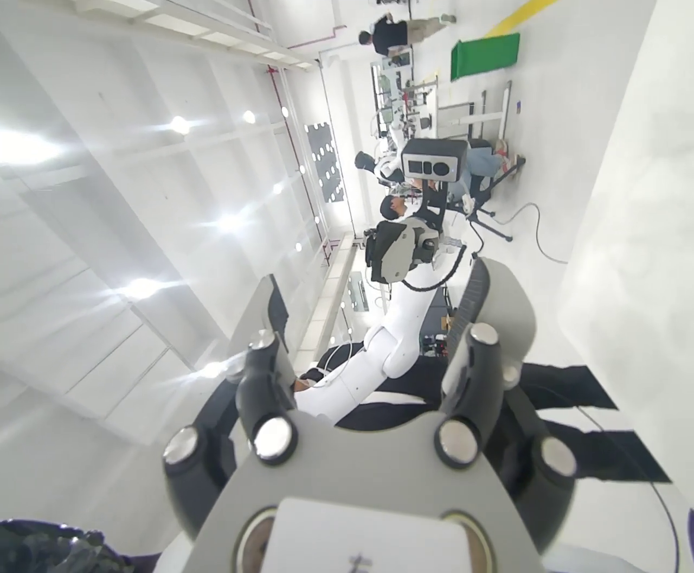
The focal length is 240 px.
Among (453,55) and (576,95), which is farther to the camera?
(453,55)

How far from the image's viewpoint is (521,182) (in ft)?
6.37

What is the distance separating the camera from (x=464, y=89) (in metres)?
3.15

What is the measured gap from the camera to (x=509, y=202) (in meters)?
2.17

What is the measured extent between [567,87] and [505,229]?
3.811 ft

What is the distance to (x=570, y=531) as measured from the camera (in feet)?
4.86

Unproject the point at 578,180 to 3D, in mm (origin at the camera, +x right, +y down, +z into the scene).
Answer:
(1153, -477, 1326)

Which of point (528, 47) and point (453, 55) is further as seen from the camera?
point (453, 55)

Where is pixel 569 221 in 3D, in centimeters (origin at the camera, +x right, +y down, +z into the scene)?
(118.6, -27.6, 142.4)

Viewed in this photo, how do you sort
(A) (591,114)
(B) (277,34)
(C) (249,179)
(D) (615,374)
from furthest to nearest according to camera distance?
1. (B) (277,34)
2. (C) (249,179)
3. (A) (591,114)
4. (D) (615,374)

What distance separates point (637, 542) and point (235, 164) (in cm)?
573.7

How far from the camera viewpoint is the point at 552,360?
5.615 feet

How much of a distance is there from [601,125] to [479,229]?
6.647 ft

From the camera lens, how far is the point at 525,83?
5.816ft

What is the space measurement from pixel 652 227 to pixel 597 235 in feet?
0.27

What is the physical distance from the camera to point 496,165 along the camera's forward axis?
78.45 inches

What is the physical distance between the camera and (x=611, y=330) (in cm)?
34.8

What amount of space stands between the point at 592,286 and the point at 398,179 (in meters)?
2.53

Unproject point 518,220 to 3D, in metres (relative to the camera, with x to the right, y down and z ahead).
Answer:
(1.279, -0.407, 2.044)

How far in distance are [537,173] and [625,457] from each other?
5.382ft

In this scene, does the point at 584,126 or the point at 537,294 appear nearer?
the point at 584,126

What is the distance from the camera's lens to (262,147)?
481.1cm

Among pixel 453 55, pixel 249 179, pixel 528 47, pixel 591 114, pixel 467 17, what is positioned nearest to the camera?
pixel 591 114
